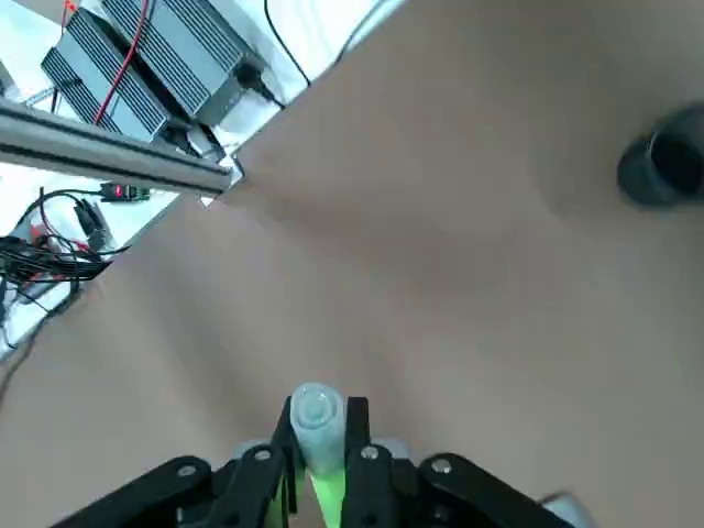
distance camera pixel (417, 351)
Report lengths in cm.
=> 55.0 cm
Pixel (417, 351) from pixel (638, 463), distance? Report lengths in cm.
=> 27.4 cm
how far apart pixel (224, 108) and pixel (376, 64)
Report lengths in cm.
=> 22.7 cm
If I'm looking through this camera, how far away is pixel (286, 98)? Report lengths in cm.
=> 59.7 cm
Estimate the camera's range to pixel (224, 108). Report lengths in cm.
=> 61.2 cm
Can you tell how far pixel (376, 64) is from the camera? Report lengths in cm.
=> 55.2 cm
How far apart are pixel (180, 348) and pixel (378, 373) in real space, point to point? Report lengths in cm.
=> 32.0 cm
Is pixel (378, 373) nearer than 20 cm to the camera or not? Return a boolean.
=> false
